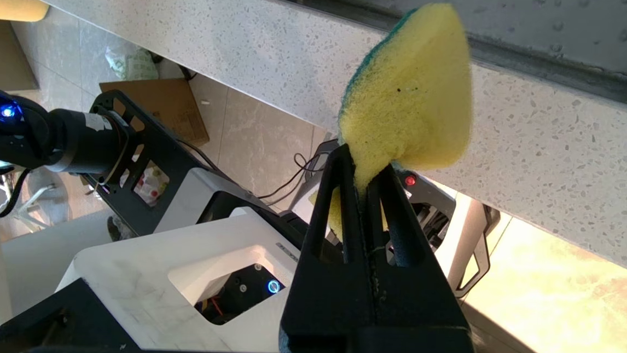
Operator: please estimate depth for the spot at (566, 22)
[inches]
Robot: around 14.8 inches
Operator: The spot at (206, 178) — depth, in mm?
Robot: around 474 millimeters
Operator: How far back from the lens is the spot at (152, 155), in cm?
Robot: around 51.8 centimeters
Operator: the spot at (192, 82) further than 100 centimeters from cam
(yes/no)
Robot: yes
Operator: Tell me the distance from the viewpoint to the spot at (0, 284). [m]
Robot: around 1.207 meters
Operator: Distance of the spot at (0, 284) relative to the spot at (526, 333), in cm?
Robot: around 173.6 centimeters
